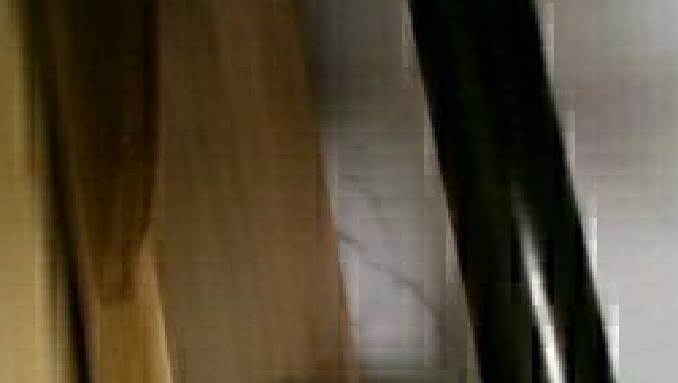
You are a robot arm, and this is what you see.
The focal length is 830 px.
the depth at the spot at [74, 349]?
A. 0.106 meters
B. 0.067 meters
A
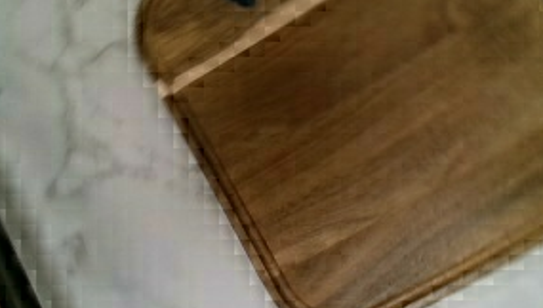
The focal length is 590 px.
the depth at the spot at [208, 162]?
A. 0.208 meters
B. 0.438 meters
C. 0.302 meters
B
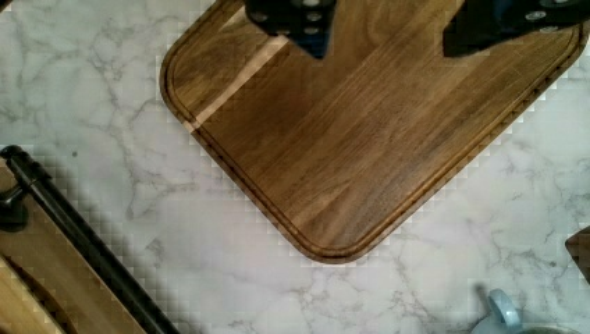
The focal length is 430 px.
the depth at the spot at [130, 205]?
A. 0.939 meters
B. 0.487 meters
B
